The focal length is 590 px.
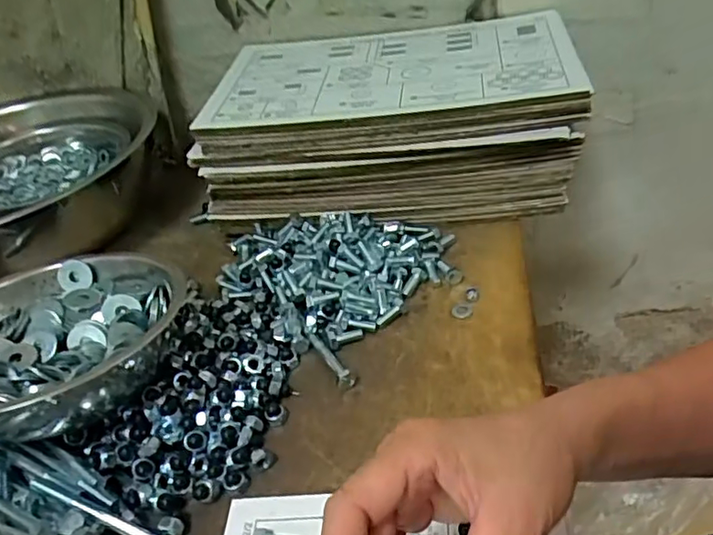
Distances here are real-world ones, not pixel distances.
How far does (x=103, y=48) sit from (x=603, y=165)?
0.70 m

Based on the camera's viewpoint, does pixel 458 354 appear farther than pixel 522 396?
Yes

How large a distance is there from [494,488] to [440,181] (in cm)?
42.4

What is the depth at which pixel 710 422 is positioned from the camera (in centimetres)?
28.4

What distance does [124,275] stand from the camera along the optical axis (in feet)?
1.82

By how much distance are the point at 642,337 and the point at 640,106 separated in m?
0.46

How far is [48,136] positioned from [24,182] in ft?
0.25

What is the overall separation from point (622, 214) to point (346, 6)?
0.52 metres

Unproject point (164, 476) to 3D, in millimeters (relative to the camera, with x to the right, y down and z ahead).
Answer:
(-139, 153, 432)

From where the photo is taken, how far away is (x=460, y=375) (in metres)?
0.47

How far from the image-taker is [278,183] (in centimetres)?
62.9

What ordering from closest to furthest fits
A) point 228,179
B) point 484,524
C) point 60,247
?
point 484,524
point 228,179
point 60,247

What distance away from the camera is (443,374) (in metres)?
0.47

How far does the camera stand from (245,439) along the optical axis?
1.466 feet

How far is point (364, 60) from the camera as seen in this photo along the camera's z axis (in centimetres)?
69.2

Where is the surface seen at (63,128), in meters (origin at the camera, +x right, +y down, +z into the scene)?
(-0.378, -0.178, 0.820)

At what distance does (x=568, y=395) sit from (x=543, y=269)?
721mm

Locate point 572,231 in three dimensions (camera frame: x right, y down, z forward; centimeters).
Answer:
(34.8, -5.7, 92.3)

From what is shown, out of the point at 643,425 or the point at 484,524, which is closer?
the point at 484,524

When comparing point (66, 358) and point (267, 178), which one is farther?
point (267, 178)

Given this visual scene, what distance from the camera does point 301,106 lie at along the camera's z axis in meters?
0.61

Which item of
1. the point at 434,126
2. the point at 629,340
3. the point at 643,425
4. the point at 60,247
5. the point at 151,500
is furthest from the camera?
the point at 629,340

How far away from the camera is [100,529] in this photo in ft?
1.30
